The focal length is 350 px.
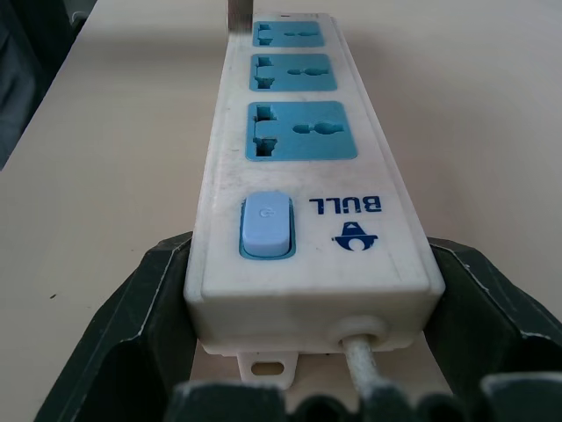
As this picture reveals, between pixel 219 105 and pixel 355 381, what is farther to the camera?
pixel 219 105

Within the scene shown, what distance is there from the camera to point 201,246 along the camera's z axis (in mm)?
75

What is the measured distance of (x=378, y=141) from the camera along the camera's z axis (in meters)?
0.10

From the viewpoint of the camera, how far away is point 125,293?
0.06 m

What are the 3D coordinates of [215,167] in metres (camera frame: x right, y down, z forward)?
(-0.017, -0.012, 0.094)

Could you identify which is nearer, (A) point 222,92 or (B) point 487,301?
(B) point 487,301

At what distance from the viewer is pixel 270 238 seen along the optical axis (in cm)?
7.3

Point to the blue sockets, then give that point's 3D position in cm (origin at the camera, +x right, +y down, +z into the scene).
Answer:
(303, 131), at (0.8, -2.5, 10.9)

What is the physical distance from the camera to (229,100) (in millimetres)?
118

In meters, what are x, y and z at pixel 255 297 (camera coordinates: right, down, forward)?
(-0.004, 0.017, 0.068)

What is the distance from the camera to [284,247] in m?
0.07

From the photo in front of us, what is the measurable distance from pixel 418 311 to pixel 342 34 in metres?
0.13

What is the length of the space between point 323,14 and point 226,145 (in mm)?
117

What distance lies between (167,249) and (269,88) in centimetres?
8.0

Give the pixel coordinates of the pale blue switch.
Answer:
[265, 224]

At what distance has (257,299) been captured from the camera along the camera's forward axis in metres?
0.07

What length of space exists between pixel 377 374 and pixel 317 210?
1.51 inches

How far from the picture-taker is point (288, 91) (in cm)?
12.0
